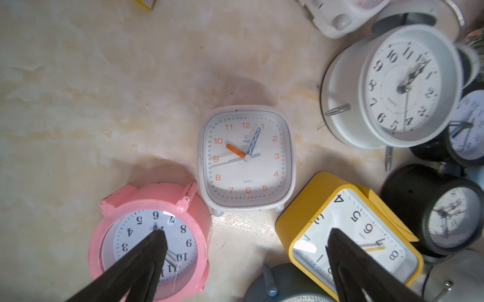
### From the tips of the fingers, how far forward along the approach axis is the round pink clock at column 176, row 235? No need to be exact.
5 cm

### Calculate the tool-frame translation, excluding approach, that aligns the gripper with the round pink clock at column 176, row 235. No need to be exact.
7 cm left; 6 cm down

